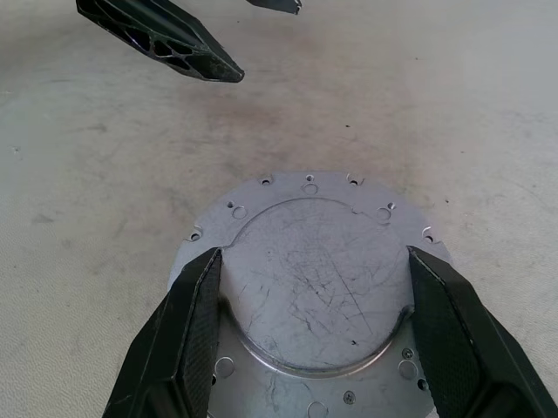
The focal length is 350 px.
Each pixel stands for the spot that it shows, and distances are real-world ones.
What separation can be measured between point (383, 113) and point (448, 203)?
0.209 ft

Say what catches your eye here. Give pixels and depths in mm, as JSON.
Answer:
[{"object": "lid", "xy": [314, 278], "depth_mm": 99}]

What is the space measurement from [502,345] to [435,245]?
42 millimetres

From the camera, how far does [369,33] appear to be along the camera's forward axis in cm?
23.3

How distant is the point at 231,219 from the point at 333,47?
164 mm

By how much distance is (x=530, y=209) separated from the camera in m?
0.145

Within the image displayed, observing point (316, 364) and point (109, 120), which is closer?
point (316, 364)

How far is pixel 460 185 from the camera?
0.155 metres

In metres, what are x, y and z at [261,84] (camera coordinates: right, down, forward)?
(-0.007, -0.071, 0.200)

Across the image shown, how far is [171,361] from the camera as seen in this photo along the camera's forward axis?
63 mm

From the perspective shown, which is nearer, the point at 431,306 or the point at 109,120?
the point at 431,306

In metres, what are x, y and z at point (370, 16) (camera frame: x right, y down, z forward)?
(0.069, -0.137, 0.245)

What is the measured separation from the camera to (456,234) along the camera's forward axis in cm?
13.9

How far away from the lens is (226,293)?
0.098 metres

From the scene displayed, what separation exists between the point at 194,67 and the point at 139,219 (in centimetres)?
6.5

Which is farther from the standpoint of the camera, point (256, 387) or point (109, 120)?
point (109, 120)

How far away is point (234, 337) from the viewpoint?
0.093 m

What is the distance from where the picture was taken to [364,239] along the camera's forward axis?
0.346ft
